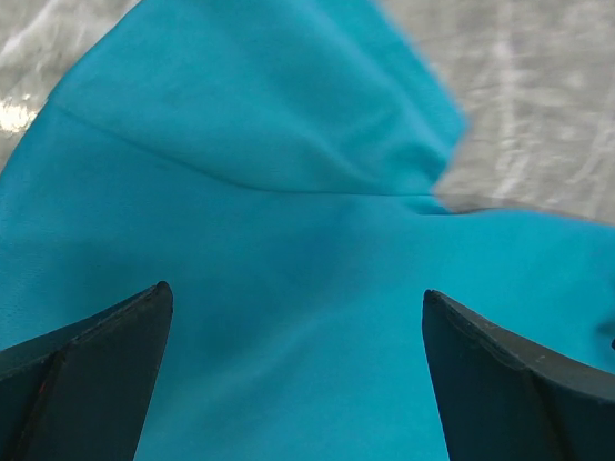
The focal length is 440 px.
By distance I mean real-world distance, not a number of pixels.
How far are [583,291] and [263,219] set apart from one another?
0.274m

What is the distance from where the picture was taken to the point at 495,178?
265 millimetres

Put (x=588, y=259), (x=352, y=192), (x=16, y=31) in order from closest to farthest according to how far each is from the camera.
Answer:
(x=16, y=31)
(x=352, y=192)
(x=588, y=259)

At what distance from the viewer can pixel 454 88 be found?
0.237 metres

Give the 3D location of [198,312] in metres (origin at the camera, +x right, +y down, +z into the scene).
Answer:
(-0.045, 0.034, 0.178)

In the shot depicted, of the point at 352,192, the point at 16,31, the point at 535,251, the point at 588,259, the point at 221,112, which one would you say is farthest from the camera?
the point at 588,259

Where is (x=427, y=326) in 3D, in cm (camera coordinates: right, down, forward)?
(3.9, 3.1, 14.0)

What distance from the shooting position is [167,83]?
16.3 centimetres

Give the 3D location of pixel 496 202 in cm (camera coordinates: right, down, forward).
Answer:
(11.8, -1.7, 26.9)

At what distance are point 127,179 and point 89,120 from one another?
0.023m

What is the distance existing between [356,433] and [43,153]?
0.194 meters

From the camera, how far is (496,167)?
26.4 cm

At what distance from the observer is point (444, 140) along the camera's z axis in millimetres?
236

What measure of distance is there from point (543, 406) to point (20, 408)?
8.8 centimetres

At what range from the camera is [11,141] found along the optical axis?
144 mm

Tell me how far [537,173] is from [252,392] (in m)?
0.229

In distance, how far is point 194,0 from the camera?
0.537 ft

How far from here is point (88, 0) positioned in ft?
0.488

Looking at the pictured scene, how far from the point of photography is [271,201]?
188 millimetres

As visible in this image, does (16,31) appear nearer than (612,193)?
Yes

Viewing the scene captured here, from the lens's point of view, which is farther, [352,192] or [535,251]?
[535,251]

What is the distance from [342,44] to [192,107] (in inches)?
2.97

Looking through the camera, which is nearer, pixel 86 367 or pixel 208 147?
pixel 86 367
